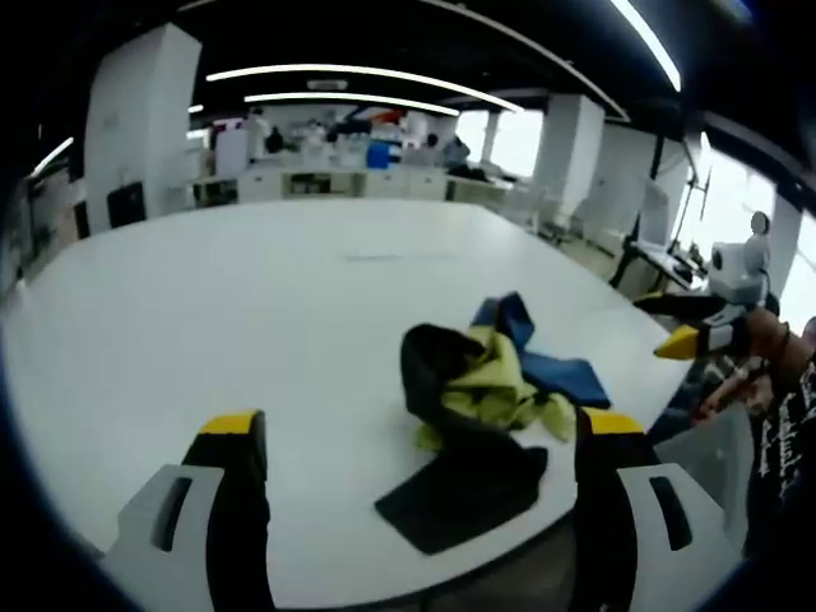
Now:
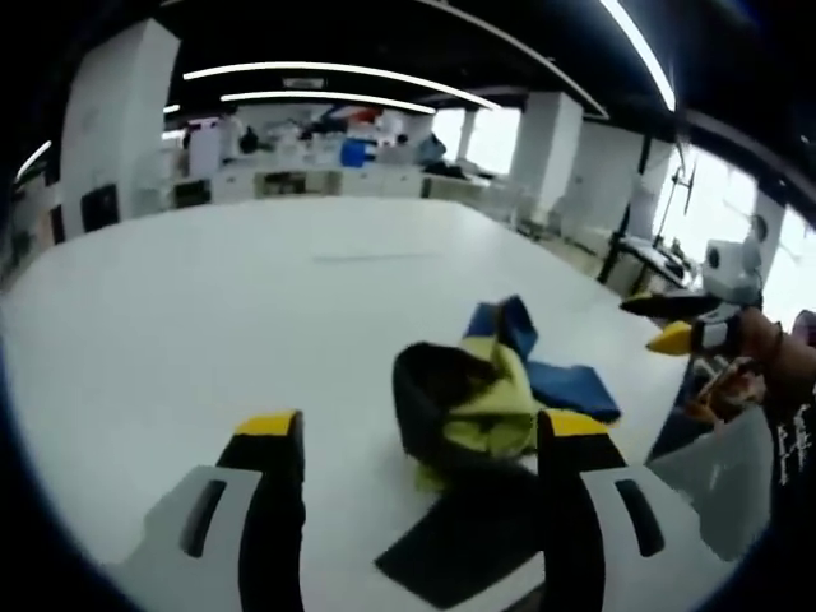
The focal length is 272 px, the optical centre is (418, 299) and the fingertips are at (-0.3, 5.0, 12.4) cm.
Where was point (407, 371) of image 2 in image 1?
[413, 347]
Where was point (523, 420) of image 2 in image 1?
[506, 392]
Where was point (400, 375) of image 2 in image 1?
[407, 350]
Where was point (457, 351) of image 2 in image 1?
[454, 332]
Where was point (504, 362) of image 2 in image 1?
[497, 345]
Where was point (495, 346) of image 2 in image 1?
[492, 333]
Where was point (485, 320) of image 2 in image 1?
[488, 312]
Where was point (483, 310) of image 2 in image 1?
[488, 304]
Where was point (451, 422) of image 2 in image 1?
[449, 392]
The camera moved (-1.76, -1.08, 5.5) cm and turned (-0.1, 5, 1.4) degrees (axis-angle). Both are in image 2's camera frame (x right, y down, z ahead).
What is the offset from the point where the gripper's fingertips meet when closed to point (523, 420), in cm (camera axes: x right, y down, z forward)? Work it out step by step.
In image 1: (506, 392)
Lens distortion: too large to triangulate
Depth ≈ 19.9 cm
Right of the camera ≈ 8.8 cm
Down from the camera ≈ 10.1 cm
Offset = (right, down, depth) - fingertips = (8.8, 10.1, 19.9) - (-0.3, 5.0, 12.4) = (9.1, 5.1, 7.5) cm
If I closed now, would that point be between the fingertips? no
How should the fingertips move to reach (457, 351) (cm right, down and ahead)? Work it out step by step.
In image 1: (454, 332)
Lens distortion: small
Corrected for the turn = (454, 332) rotated by (0.1, -5, -1.4) degrees = (431, 331)
Disparity in x = 431 - 457 = -26 px
Pixels from centre = 431 - 418 = 13 px
Depth = (focal length × move right - pixels from centre × move ahead) / disparity = (272 × (-1.76) - 13 × 5.5) / (-26) = (-478.72 - 71.5) / (-26) = -550.22 / (-26) = 21.2 cm
Right of the camera = (x - centre x) × depth / focal length = (457 - 418) × 21.2 / 272 = 3.0 cm
Down from the camera = (y - centre y) × depth / focal length = (351 - 299) × 21.2 / 272 = 4.1 cm
Offset = (right, down, depth) - fingertips = (3.0, 4.1, 21.2) - (-0.3, 5.0, 12.4) = (3.3, -0.9, 8.8) cm
If I closed now, would that point be between the fingertips? no
